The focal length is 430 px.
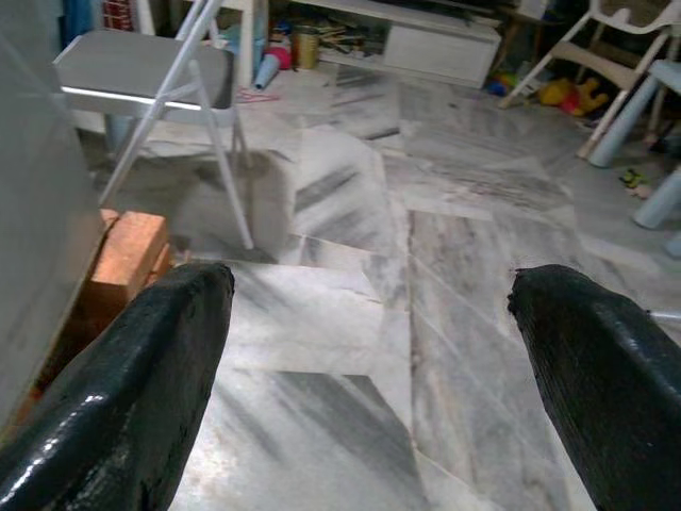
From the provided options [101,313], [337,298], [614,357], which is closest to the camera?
[614,357]

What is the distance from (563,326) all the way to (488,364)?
1021 mm

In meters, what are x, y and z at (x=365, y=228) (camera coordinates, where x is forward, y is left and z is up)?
(1.298, -0.068, 0.063)

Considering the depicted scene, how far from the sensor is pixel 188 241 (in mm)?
1127

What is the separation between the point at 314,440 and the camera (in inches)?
32.21

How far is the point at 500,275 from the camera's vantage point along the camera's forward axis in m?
1.255

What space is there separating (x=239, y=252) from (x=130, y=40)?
1.868ft

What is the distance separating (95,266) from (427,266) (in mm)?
820

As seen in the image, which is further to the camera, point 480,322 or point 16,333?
point 480,322

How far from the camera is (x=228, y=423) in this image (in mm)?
809

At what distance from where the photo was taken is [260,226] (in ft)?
3.995

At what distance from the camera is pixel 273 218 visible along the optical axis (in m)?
1.254

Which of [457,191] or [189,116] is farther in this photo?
[457,191]

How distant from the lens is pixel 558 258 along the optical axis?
1365 millimetres

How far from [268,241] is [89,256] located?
1.621 ft

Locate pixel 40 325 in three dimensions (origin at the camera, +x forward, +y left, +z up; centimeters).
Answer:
(59.7, 42.1, -10.6)

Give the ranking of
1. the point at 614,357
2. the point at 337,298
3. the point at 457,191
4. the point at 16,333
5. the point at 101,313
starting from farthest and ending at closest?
the point at 457,191
the point at 337,298
the point at 101,313
the point at 16,333
the point at 614,357

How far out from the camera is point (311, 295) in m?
1.071

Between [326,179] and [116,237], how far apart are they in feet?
2.460

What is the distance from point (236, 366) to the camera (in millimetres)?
896

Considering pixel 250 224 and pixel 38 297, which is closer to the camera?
pixel 38 297

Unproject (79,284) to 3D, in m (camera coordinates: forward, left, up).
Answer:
(0.710, 0.437, -0.059)

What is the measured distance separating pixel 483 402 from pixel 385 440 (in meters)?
0.248
